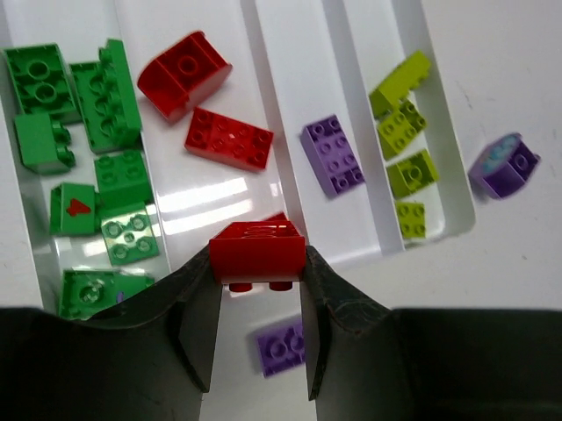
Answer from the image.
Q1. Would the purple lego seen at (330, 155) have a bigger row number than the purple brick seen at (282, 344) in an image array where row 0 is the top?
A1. No

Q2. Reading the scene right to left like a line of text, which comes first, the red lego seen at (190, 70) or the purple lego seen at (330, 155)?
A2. The purple lego

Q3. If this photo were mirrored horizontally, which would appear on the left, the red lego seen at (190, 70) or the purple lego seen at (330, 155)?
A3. The purple lego

